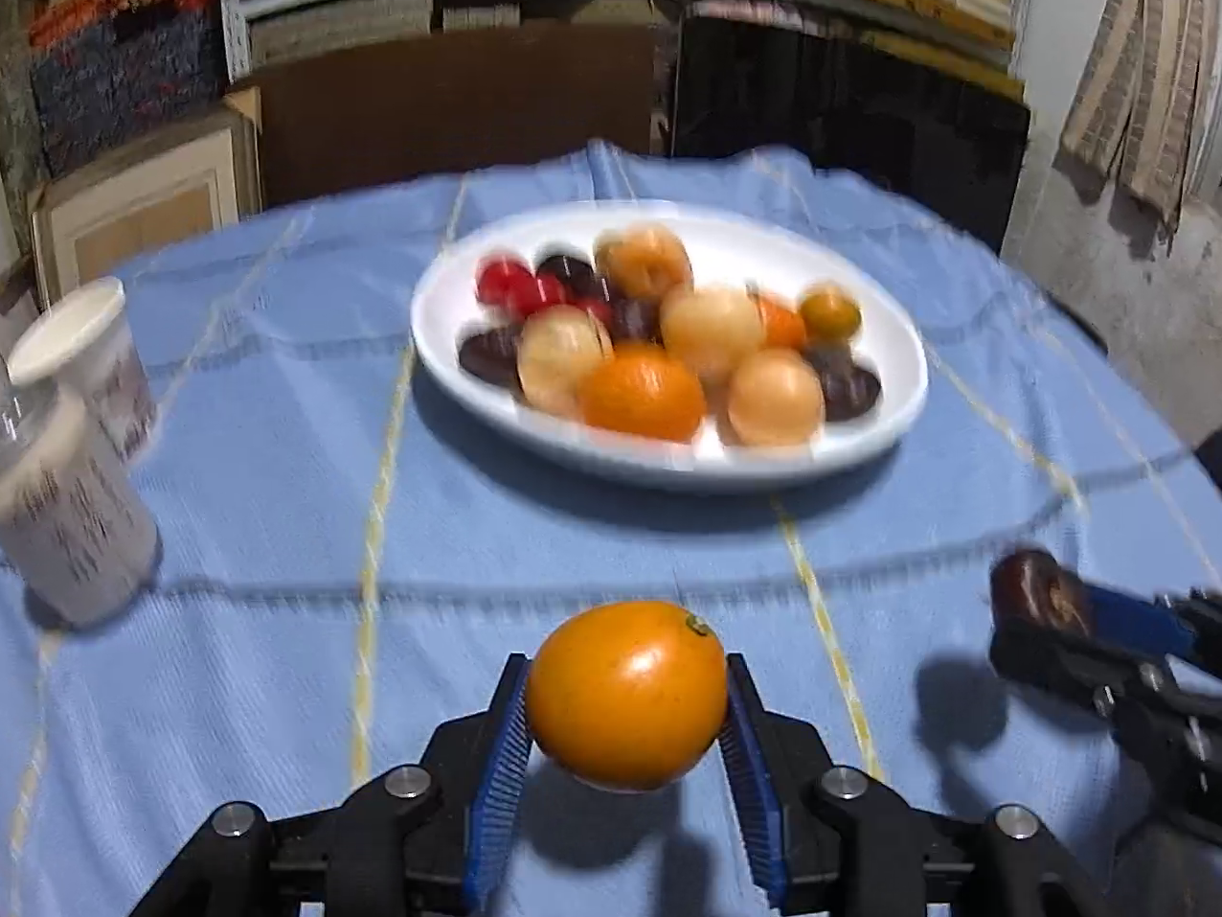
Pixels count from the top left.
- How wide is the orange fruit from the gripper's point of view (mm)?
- 37 mm.
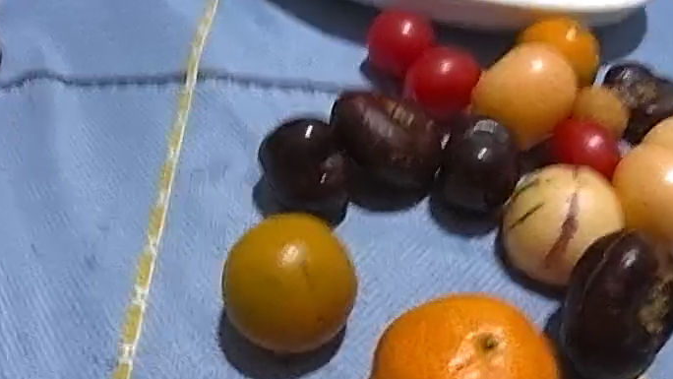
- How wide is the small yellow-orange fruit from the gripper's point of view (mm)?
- 36 mm.
